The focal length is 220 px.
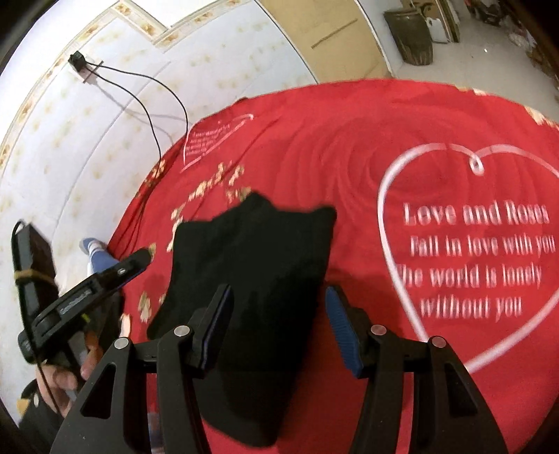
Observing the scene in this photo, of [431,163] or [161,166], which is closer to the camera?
[431,163]

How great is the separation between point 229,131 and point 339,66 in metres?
0.827

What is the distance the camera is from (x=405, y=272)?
0.132 m

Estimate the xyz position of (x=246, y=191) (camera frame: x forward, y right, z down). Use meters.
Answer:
(0.281, -0.042, -0.057)

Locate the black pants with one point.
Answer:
(251, 265)

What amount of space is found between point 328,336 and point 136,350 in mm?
126

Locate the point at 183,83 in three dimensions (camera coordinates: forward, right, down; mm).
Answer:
(475, -278, -445)

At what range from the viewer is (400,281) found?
5.18 inches

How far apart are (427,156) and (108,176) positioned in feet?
2.250

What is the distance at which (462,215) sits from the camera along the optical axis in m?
0.117

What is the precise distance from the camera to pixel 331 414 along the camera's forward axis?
11.0 centimetres

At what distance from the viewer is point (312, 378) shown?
130 millimetres

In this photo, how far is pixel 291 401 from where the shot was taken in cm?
12.7

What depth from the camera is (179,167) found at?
1.595 feet

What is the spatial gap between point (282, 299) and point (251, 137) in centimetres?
29.6

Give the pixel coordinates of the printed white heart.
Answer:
[471, 244]

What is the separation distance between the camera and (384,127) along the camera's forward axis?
195 mm

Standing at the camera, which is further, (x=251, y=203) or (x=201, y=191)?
(x=201, y=191)

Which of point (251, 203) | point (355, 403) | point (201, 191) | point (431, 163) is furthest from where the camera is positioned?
point (201, 191)

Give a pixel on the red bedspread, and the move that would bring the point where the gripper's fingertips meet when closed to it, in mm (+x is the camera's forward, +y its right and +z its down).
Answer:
(349, 157), offset (76, 73, -117)
